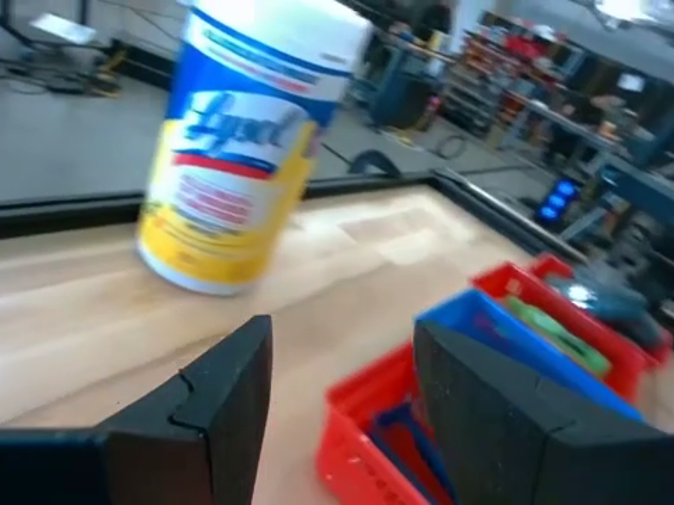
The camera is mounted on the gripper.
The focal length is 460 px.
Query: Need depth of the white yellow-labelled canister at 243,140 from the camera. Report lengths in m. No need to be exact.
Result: about 0.29m
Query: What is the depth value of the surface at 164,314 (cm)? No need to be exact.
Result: about 32cm
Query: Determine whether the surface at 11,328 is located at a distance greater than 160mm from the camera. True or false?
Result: true
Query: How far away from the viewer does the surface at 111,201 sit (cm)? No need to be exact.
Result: about 40cm
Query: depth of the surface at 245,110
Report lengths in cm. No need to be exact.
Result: about 28cm
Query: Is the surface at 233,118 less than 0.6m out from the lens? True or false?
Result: true
